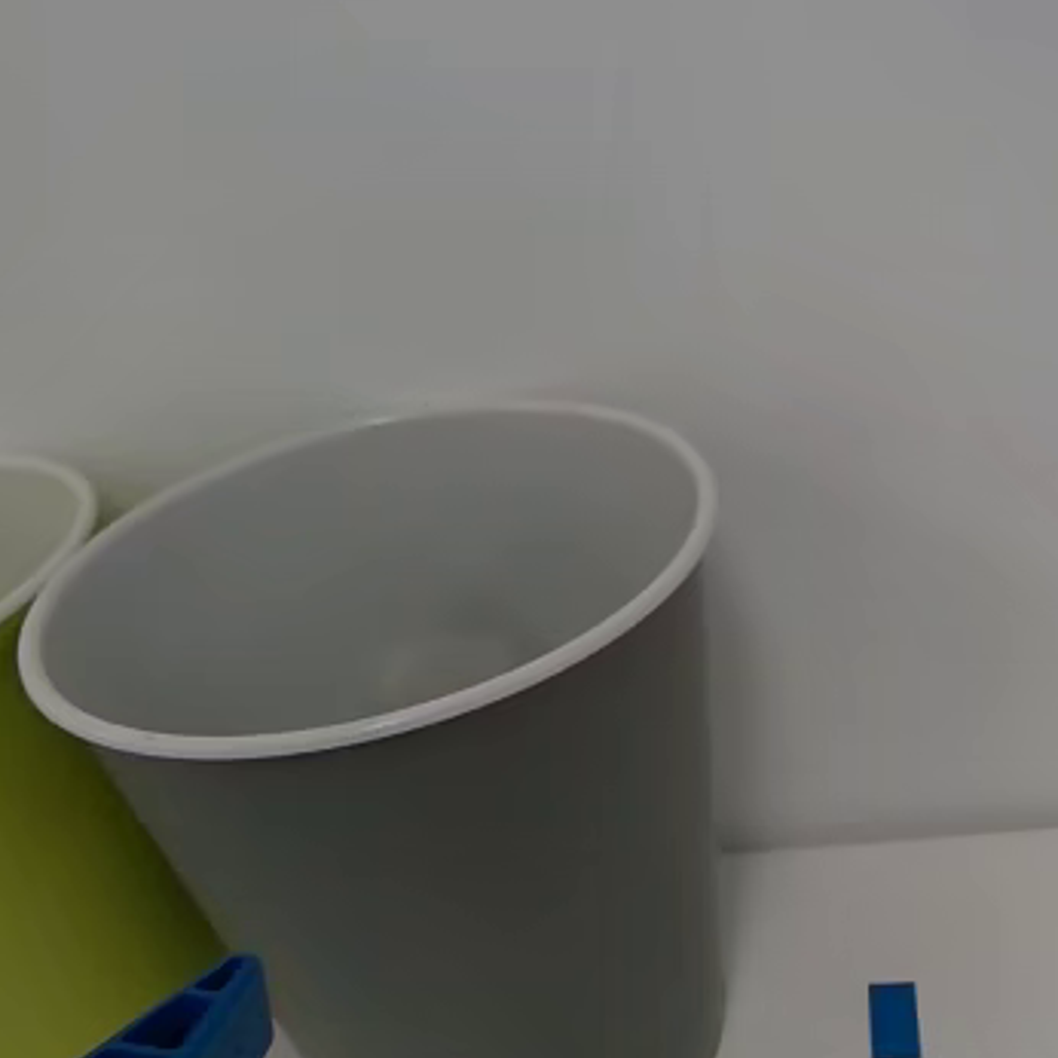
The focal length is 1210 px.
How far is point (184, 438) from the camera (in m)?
0.462
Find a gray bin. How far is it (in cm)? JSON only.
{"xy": [454, 753], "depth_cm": 30.0}
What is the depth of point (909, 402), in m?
0.445
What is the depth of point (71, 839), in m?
0.405
